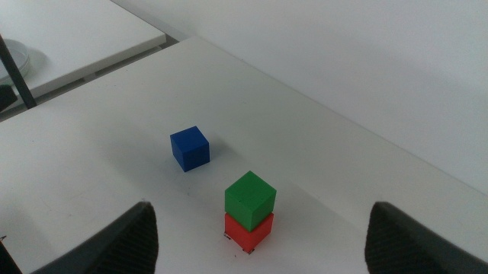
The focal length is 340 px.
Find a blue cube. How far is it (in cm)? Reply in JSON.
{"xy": [191, 147], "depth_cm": 57.2}
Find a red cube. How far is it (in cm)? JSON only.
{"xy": [248, 239], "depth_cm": 47.9}
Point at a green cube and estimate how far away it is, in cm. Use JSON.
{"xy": [249, 194], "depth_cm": 45.2}
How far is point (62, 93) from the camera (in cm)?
77.9
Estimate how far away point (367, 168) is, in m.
0.63
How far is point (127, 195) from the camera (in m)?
0.56
